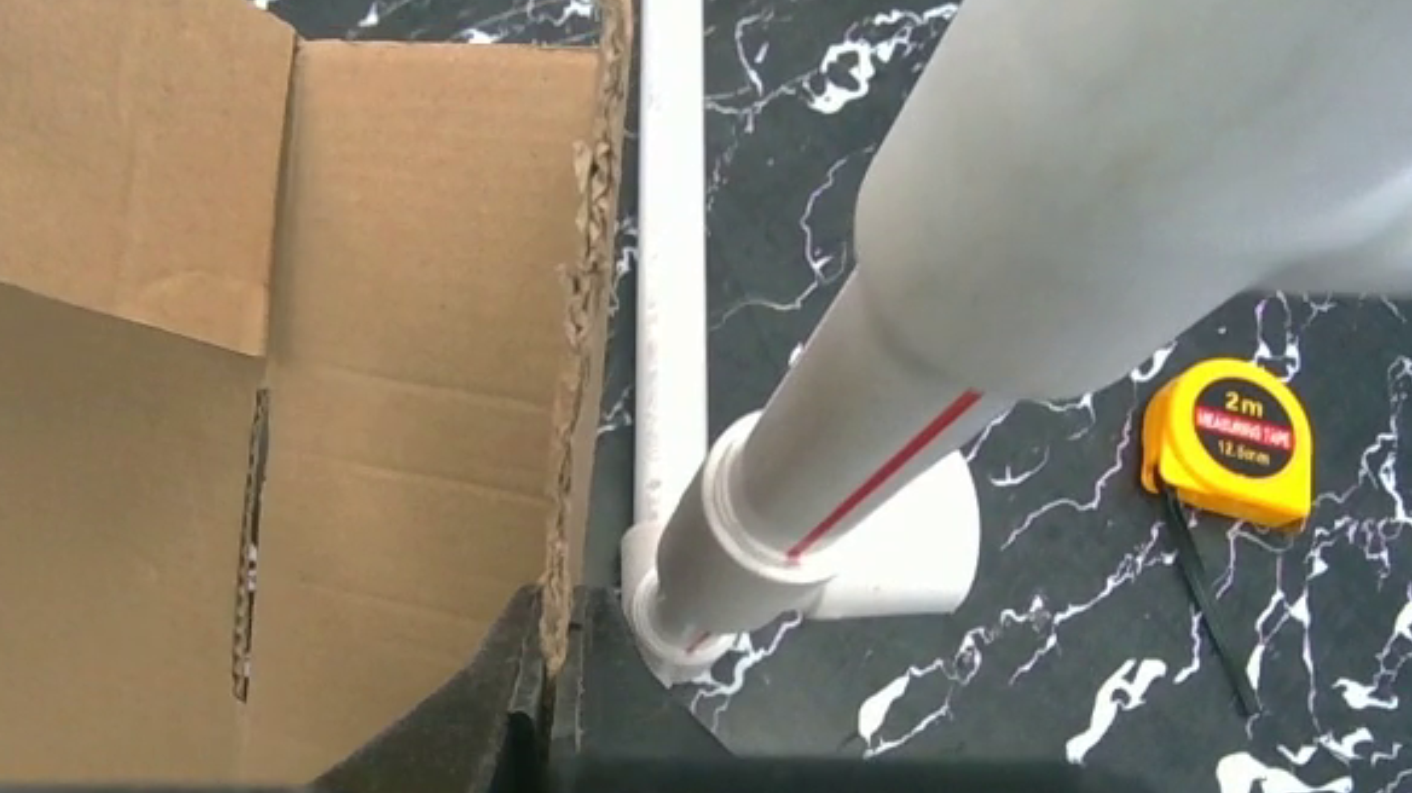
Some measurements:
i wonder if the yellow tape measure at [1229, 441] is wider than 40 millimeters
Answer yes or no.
Yes
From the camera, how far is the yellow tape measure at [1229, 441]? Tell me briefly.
It's 380 millimeters away.
